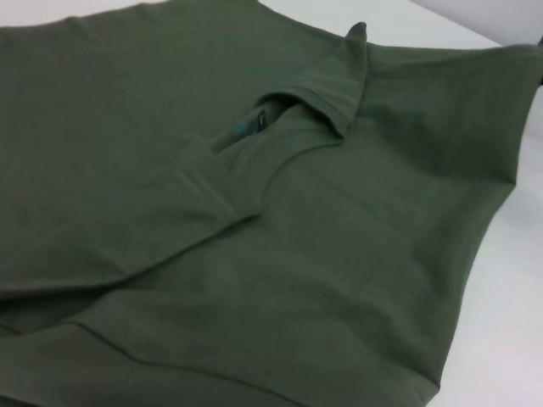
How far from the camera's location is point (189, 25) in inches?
20.66

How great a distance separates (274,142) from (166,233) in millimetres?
142

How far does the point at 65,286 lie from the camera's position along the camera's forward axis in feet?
0.87

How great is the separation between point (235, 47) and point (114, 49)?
12.0 cm

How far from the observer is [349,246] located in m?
0.34

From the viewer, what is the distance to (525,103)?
437 mm

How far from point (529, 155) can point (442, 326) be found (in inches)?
12.68

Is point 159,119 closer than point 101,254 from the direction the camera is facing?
No

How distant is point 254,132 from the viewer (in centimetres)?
42.3

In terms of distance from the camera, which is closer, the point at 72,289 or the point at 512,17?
the point at 72,289

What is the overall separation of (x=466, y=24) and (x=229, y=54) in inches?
20.13

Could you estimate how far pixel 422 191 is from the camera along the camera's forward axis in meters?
0.42

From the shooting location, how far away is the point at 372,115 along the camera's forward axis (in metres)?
0.49

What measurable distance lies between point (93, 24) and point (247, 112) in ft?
0.56

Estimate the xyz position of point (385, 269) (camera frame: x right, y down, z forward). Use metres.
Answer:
(0.078, 0.041, 0.338)

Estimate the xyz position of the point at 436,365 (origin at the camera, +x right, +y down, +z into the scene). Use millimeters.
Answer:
(95, 88, 289)

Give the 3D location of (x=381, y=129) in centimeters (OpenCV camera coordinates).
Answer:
(10.6, -7.1, 47.7)

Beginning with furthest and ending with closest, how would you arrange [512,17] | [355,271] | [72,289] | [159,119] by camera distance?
[512,17], [159,119], [355,271], [72,289]

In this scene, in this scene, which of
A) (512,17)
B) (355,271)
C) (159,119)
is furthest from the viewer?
(512,17)

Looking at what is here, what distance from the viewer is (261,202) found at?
1.164 feet

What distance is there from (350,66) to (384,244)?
0.25 meters

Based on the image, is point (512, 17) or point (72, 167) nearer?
point (72, 167)

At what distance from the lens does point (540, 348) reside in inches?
13.80
